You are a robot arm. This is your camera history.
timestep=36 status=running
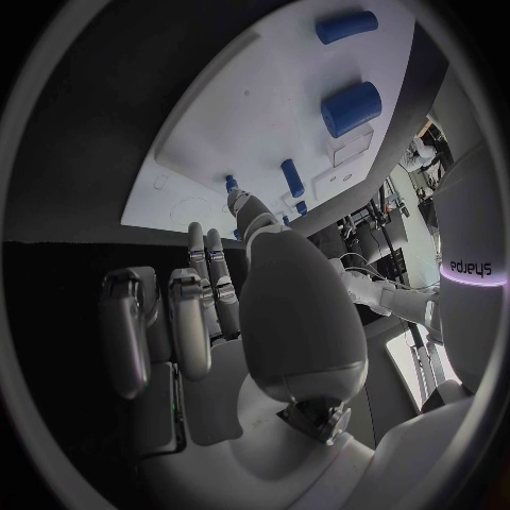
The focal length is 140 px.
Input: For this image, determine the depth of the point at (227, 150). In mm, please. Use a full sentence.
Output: The estimated depth of the point at (227, 150) from the camera is 113mm.
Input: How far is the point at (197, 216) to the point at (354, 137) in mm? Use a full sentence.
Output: As the crow flies, the point at (197, 216) to the point at (354, 137) is 240mm.
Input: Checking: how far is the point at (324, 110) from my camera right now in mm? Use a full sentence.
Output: The distance from the camera to the point at (324, 110) is 102mm.
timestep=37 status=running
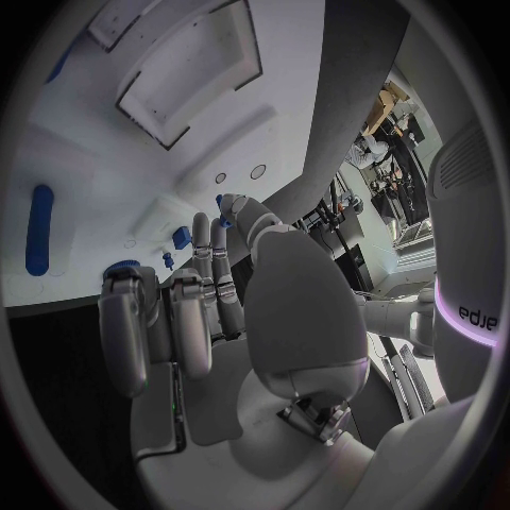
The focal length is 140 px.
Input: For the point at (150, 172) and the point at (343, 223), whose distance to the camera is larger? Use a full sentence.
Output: Of the point at (150, 172) and the point at (343, 223), the camera is farther from the point at (343, 223).
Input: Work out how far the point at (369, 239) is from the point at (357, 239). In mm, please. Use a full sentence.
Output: A string stretched from the point at (369, 239) to the point at (357, 239) would measure 1762mm.
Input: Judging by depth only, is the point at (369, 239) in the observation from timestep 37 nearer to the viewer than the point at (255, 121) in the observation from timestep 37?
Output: No.
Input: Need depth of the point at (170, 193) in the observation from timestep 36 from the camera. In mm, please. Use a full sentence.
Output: By my estimate, the point at (170, 193) in the observation from timestep 36 is 143mm from the camera.
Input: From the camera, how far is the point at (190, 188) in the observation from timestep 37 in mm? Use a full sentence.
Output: The depth at the point at (190, 188) in the observation from timestep 37 is 127mm.
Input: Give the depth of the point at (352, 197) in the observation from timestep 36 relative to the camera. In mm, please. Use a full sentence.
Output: The camera sees the point at (352, 197) in the observation from timestep 36 at a depth of 441mm.
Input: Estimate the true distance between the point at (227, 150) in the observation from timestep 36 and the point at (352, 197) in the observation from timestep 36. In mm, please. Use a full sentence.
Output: Taking depth into account, the point at (227, 150) in the observation from timestep 36 and the point at (352, 197) in the observation from timestep 36 are 525mm apart.
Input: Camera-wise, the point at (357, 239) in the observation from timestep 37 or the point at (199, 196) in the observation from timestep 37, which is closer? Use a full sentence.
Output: Of the point at (357, 239) in the observation from timestep 37 and the point at (199, 196) in the observation from timestep 37, the one in front from the camera's view is the point at (199, 196) in the observation from timestep 37.
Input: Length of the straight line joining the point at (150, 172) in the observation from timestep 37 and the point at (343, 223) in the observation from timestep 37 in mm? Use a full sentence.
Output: The distance of the point at (150, 172) in the observation from timestep 37 from the point at (343, 223) in the observation from timestep 37 is about 1736mm.
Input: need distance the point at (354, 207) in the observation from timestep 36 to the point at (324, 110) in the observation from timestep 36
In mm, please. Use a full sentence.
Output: Taking depth into account, the point at (354, 207) in the observation from timestep 36 and the point at (324, 110) in the observation from timestep 36 are 645mm apart.
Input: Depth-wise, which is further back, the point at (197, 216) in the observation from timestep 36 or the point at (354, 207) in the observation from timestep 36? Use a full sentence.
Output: Of the point at (197, 216) in the observation from timestep 36 and the point at (354, 207) in the observation from timestep 36, the more distant from the viewpoint is the point at (354, 207) in the observation from timestep 36.
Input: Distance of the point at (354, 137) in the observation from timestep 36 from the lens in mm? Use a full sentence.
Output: The point at (354, 137) in the observation from timestep 36 sits 131mm from the camera.
